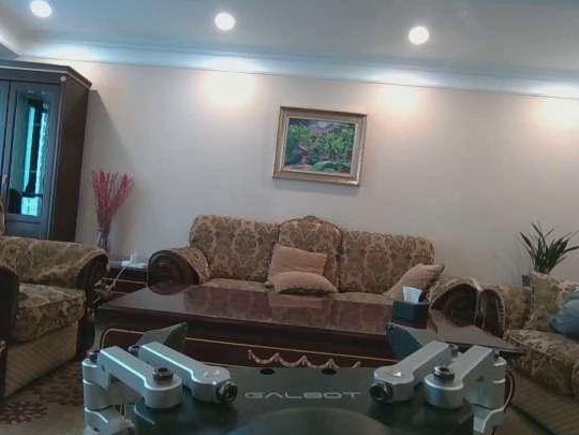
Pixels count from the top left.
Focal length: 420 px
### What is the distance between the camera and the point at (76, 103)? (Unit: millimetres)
3683 millimetres

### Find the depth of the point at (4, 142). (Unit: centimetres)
346.5 centimetres

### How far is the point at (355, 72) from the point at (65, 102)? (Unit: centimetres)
256.1 centimetres

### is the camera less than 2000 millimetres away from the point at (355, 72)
No

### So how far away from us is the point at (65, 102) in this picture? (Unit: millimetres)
3508 millimetres

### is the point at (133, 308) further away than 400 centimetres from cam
No

